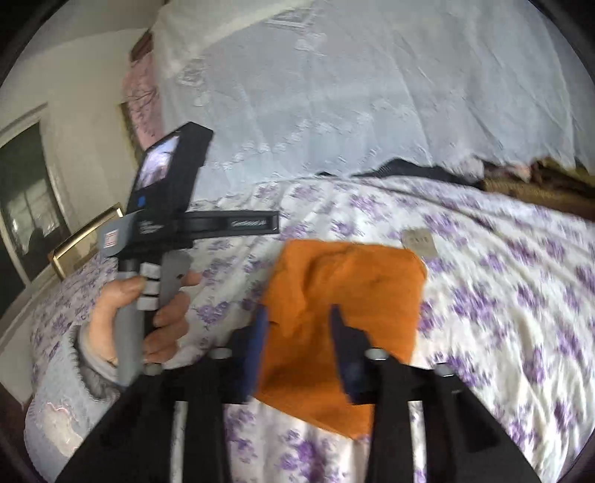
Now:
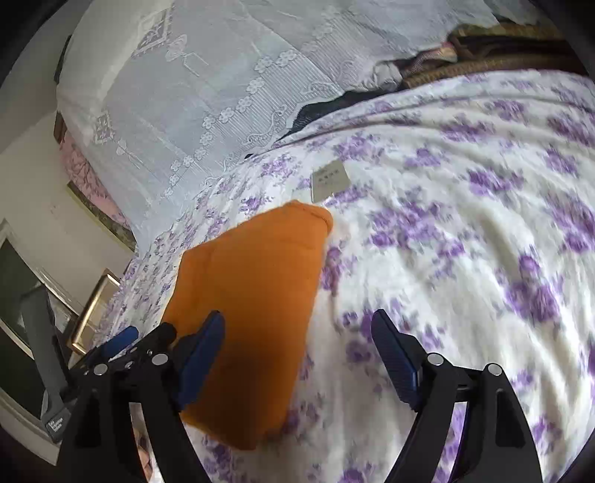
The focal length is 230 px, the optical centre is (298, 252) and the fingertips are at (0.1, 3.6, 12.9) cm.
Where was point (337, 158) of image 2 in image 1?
[425, 227]
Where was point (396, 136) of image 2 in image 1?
[476, 233]
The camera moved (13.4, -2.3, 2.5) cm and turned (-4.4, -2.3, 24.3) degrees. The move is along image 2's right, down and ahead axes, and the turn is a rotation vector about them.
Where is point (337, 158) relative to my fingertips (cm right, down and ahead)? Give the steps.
Same point in image 1: (425, 227)
Lens distortion: too large to triangulate
Estimated depth ≈ 30.9 cm
Right of the camera ≈ 5.5 cm
Down from the camera ≈ -13.6 cm
Offset = (right, down, depth) − fingertips = (5.5, -13.6, 30.9) − (0.1, 3.6, 12.9) = (5.4, -17.2, 18.0) cm
Would the fingertips close on that exact spot? no
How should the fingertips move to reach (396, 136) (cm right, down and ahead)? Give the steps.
Same point in image 1: (476, 233)
Lens distortion: too large to triangulate
Estimated depth ≈ 24.9 cm
Right of the camera ≈ 12.6 cm
Down from the camera ≈ -15.0 cm
Offset = (right, down, depth) − fingertips = (12.6, -15.0, 24.9) − (0.1, 3.6, 12.9) = (12.5, -18.6, 12.0) cm
Would the fingertips close on that exact spot? no
